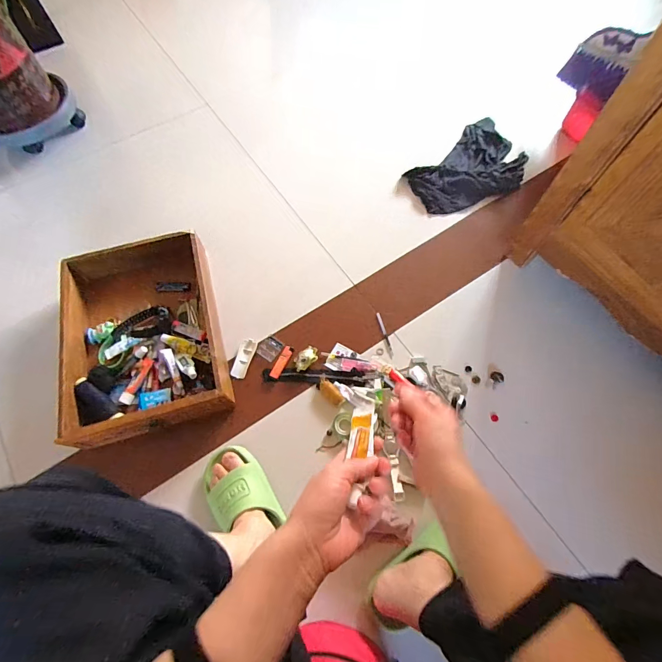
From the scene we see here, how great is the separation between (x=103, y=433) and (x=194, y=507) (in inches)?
8.46

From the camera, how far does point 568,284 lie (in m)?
0.805

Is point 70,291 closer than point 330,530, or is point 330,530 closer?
point 330,530

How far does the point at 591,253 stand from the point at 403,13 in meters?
1.181

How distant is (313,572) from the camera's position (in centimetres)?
30.5

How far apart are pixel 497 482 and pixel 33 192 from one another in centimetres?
145.9

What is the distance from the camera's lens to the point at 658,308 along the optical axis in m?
0.625

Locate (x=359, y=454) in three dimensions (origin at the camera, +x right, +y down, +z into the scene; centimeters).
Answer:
(3.0, 13.1, 38.7)

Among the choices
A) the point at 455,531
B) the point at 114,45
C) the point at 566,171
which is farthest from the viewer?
the point at 114,45

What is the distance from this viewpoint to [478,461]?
0.709 m

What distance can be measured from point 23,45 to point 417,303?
1.193 m

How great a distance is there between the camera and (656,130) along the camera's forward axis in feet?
1.696

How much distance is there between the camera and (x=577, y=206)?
66.2 cm

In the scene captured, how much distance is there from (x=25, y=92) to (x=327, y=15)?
106.8 centimetres

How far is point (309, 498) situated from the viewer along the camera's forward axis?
33.0 centimetres

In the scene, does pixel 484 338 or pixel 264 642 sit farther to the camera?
pixel 484 338

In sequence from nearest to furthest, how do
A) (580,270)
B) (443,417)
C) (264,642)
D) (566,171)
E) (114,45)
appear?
(264,642) → (443,417) → (566,171) → (580,270) → (114,45)

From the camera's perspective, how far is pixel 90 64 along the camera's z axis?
112.3 centimetres

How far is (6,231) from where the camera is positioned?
1.047 meters

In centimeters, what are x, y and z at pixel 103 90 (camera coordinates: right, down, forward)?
(-70.8, -74.8, 113.2)

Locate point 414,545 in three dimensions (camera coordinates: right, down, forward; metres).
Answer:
(0.146, 0.374, 0.634)

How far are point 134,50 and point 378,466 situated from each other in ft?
4.886
